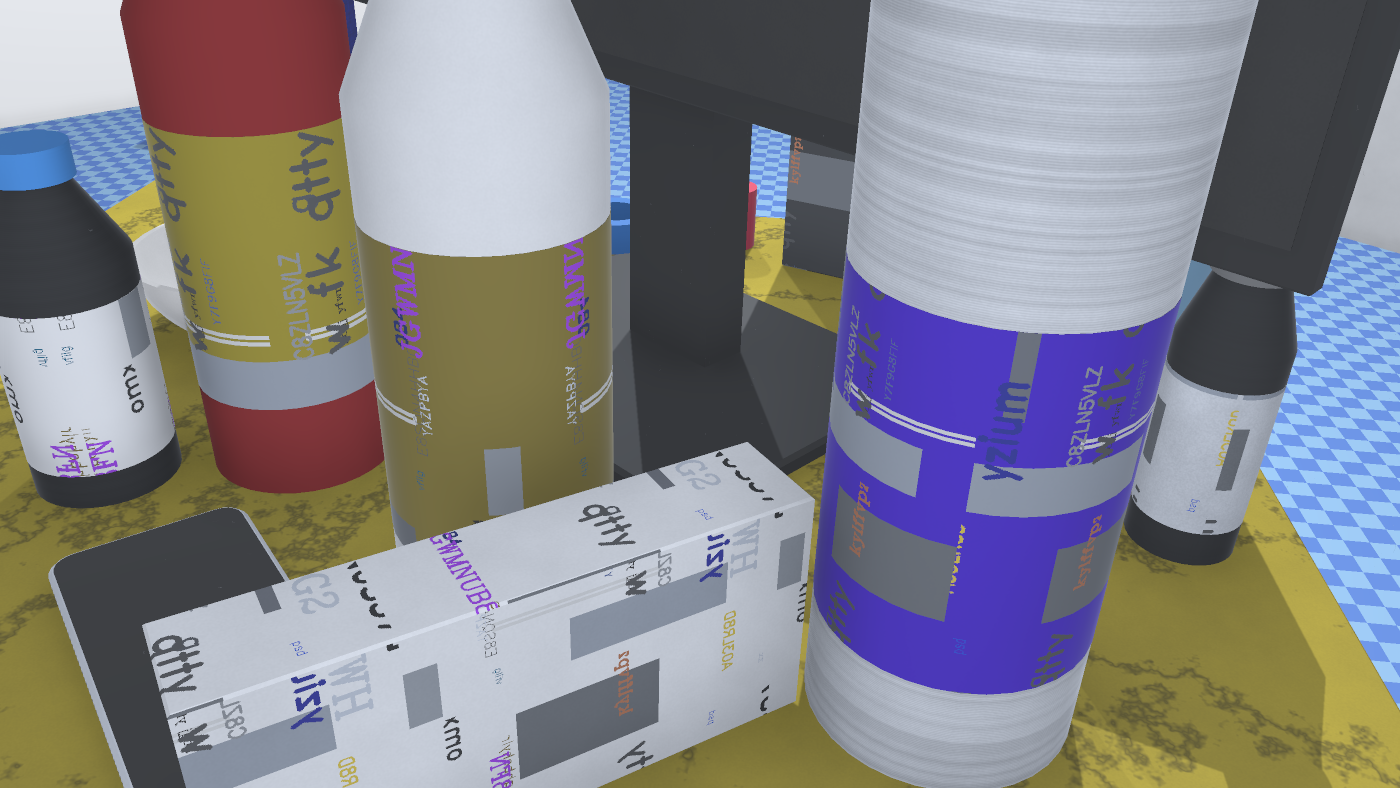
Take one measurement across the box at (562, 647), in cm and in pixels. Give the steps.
Real size ~ 17.8 cm
Edge pixels: (179, 763), (807, 573)
Apparent size = sqrt((807 - 179)**2 + (763 - 573)**2) = 656 px
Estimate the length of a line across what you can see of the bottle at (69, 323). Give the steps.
Real size ~ 14.7 cm
Edge pixels: (25, 131), (112, 504)
Apparent size = sqrt((112 - 25)**2 + (504 - 131)**2) = 383 px
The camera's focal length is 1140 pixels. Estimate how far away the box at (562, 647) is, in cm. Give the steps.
Depth = focal length * real size / apparent size = 1140 * 17.8 / 656 = 30.9 cm
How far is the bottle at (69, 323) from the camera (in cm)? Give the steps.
Depth = focal length * real size / apparent size = 1140 * 14.7 / 383 = 43.8 cm
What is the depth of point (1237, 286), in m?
0.402
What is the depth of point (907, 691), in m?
0.333
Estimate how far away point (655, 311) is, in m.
0.571
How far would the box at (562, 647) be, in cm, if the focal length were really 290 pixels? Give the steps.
Depth = focal length * real size / apparent size = 290 * 17.8 / 656 = 7.9 cm
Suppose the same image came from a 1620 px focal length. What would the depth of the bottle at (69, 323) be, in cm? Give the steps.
Depth = focal length * real size / apparent size = 1620 * 14.7 / 383 = 62.2 cm
